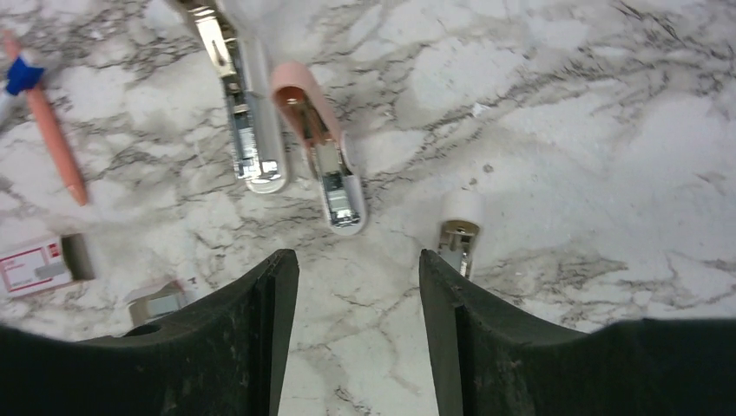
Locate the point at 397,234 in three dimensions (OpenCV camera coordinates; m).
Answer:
(0.018, 0.016, 0.249)

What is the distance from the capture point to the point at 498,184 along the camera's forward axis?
235 mm

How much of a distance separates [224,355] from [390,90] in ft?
0.66

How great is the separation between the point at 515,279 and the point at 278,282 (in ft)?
0.56

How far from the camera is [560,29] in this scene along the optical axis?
0.722 feet

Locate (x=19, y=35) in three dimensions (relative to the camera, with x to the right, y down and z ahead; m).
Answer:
(-0.269, -0.134, 0.287)

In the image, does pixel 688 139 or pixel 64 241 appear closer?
pixel 688 139

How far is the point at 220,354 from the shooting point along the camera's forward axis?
0.07 m

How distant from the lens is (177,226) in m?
0.28

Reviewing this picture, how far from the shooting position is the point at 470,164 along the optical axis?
236 millimetres

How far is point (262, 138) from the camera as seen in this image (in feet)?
0.78

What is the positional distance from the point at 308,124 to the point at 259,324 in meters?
0.13

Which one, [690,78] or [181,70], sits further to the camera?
[181,70]

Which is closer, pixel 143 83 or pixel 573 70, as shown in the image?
pixel 573 70

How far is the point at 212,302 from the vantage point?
92 millimetres

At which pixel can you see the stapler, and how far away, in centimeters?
[457, 227], 23.2 centimeters

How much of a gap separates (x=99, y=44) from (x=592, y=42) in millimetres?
336

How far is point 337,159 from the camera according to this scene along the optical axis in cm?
23.1
